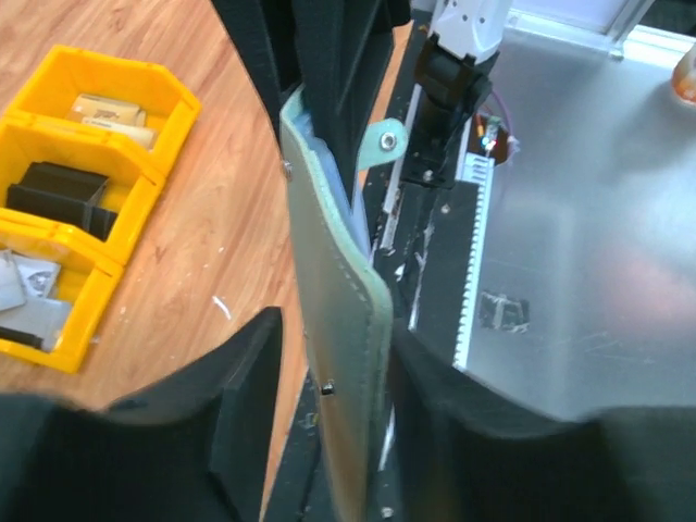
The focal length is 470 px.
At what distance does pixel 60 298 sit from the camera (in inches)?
19.33

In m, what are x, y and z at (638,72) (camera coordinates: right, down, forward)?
(0.459, -0.298, 0.753)

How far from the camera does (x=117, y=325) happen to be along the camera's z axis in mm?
491

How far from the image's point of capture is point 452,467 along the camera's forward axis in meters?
0.061

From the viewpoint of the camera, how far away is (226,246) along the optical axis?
21.47 inches

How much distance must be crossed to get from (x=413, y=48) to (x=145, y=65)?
1.302 ft

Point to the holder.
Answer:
[342, 294]

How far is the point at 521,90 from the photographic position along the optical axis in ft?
2.327

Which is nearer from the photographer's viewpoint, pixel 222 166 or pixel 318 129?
pixel 318 129

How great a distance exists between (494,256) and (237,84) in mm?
421

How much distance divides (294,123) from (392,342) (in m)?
0.073

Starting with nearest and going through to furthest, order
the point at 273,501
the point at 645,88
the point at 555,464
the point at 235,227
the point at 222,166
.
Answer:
1. the point at 555,464
2. the point at 273,501
3. the point at 235,227
4. the point at 222,166
5. the point at 645,88

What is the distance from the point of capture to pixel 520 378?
50.8 centimetres

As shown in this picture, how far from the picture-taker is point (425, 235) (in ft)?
1.894

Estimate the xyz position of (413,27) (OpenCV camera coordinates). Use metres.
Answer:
(0.104, -0.372, 0.752)

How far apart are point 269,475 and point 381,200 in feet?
1.124

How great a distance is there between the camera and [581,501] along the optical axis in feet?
0.119

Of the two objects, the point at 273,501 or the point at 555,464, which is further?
the point at 273,501
